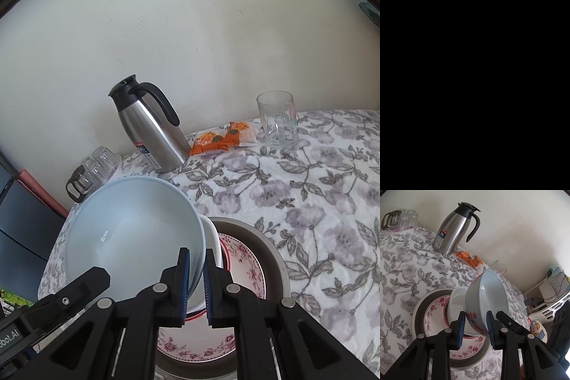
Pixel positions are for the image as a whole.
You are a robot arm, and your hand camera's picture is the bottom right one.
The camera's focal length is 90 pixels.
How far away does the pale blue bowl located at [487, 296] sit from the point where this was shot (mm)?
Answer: about 192 millimetres
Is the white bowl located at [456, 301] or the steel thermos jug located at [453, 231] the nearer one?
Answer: the white bowl
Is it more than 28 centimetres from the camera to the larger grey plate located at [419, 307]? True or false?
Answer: false
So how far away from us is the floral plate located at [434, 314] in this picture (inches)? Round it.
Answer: about 8 inches
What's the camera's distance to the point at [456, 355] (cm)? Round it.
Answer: about 16 centimetres
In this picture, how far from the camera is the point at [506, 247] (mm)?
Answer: about 547 millimetres
